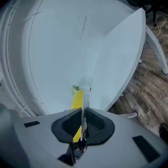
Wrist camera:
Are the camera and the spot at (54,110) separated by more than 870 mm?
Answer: yep
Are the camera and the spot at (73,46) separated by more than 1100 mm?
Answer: nope
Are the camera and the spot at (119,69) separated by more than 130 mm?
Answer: yep
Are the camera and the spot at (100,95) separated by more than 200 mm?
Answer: yep
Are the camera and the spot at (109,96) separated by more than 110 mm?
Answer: yep
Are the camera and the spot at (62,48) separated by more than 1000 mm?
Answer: nope
